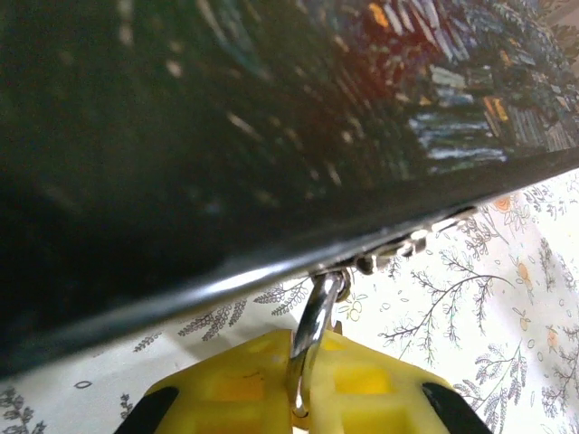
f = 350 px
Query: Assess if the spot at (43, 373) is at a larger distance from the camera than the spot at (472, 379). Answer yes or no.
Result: No.
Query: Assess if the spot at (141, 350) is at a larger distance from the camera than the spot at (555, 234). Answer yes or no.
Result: No.
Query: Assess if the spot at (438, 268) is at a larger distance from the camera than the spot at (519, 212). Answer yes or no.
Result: No.
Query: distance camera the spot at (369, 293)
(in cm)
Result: 15.1 centimetres.
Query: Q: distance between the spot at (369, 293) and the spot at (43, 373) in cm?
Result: 11.5 centimetres.
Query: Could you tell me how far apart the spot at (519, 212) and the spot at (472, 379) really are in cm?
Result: 16.8 centimetres.
